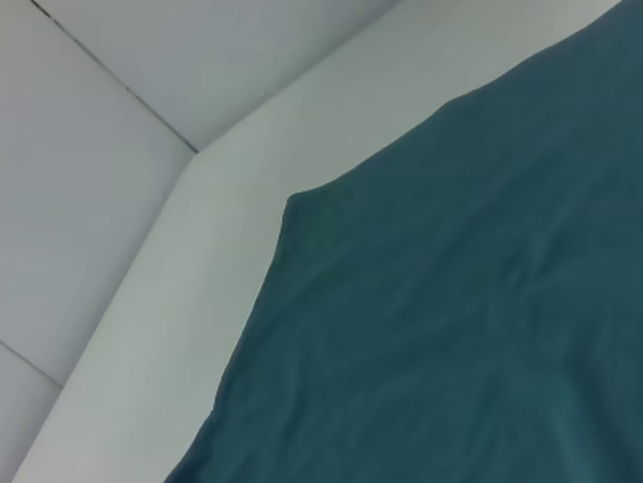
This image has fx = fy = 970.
Q: What is the distance between the camera and the blue shirt seen at [521, 421]?
A: 447 millimeters
Q: What is the distance between the camera and point [411, 440]?
A: 501 millimeters
Q: What is the distance between the camera and point [565, 458]?
A: 411 millimeters
Q: What is the distance between the camera and point [271, 47]?
A: 1122 millimeters
Q: What is the distance between the camera and point [77, 159]?
A: 1160 millimeters
Q: What is the distance between the camera and point [331, 339]?
A: 641 millimeters
Q: For point [137, 15] and point [529, 98], whose distance to the camera is larger?
A: point [137, 15]
